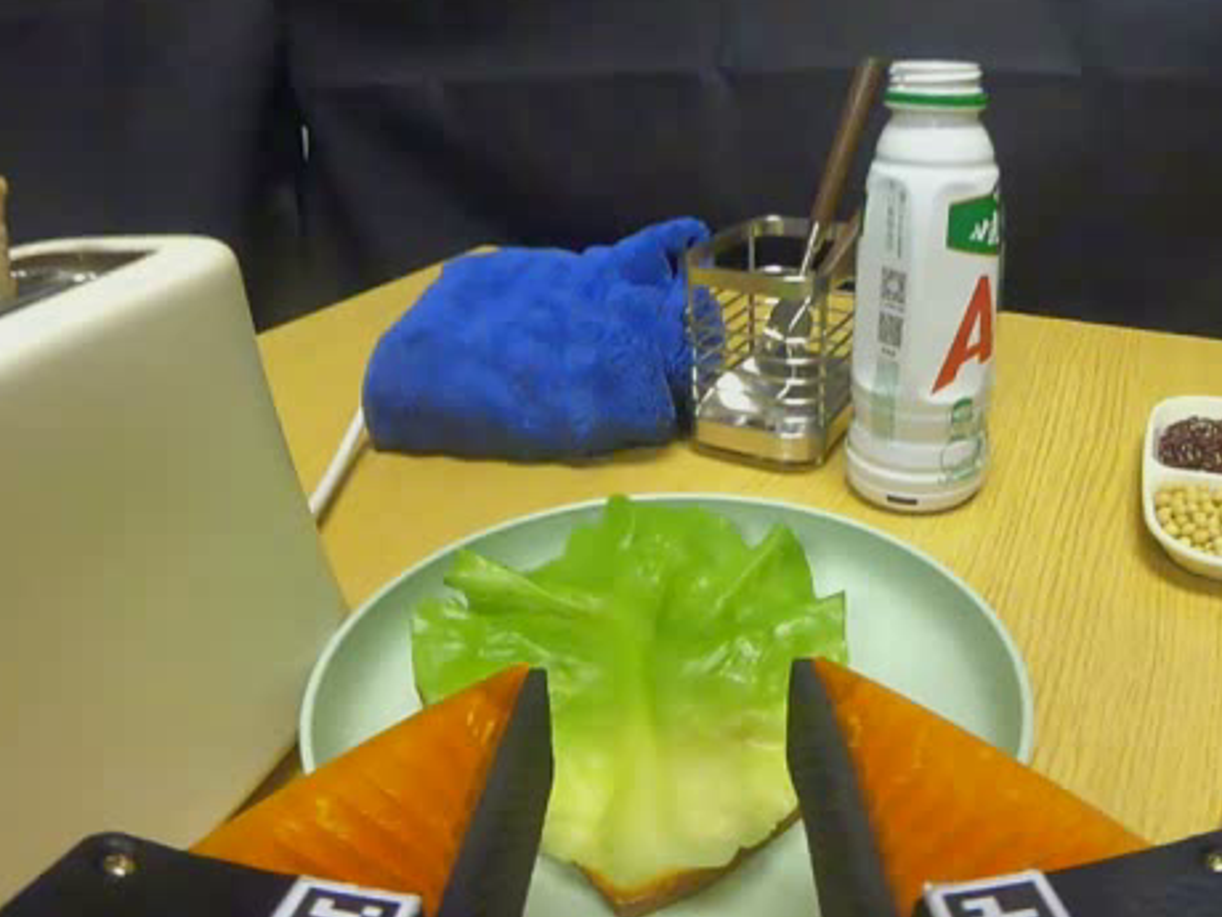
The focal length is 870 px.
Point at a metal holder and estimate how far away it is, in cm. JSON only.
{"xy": [769, 317], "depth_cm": 40.3}
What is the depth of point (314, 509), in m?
0.358
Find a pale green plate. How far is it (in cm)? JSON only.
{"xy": [933, 649], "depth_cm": 24.0}
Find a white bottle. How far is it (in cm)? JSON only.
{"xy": [933, 171], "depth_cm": 31.0}
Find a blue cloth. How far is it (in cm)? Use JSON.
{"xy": [532, 362], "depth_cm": 41.0}
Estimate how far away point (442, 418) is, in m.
0.402
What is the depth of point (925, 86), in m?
0.306
